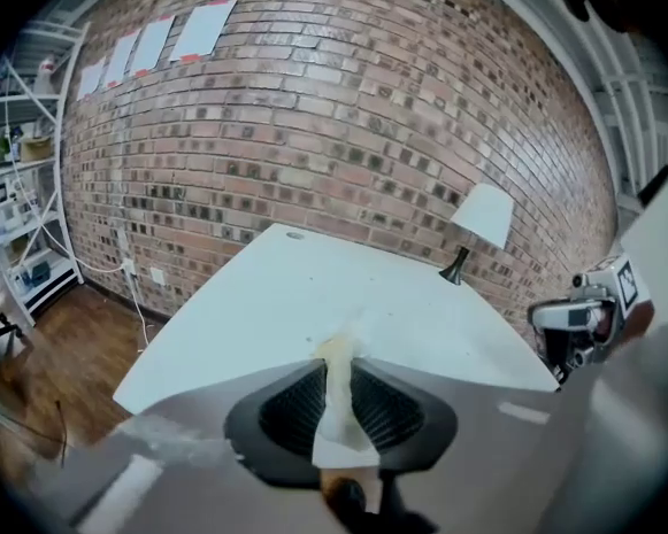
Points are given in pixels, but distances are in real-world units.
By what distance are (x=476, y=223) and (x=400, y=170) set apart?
302 millimetres

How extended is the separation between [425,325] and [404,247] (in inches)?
16.52

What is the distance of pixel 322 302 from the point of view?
277mm

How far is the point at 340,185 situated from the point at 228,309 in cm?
50.7

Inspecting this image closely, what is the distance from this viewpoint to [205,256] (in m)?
0.635

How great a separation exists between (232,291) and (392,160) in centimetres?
59.7

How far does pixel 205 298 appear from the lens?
206 mm

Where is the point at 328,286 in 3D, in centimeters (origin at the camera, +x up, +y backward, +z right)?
(-3.7, -32.6, -1.1)

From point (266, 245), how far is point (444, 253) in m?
0.694

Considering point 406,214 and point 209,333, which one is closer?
point 209,333

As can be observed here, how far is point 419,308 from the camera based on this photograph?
1.141ft

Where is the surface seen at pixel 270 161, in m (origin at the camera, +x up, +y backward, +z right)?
(0.350, -0.504, -0.206)

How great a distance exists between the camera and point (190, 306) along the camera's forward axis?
185mm

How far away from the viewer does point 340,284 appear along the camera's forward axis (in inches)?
13.62

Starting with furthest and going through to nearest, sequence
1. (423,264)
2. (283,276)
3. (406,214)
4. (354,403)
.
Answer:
(423,264)
(406,214)
(283,276)
(354,403)

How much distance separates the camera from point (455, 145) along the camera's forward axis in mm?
486

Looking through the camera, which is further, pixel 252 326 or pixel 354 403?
pixel 252 326

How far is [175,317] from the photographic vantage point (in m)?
0.161

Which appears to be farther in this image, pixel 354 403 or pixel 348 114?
pixel 348 114

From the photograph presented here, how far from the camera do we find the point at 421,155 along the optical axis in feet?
1.669

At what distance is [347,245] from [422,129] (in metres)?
0.486

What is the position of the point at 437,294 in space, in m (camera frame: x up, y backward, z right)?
(-0.075, -0.440, 0.288)

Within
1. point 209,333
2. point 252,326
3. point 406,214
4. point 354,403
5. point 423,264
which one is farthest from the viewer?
point 423,264
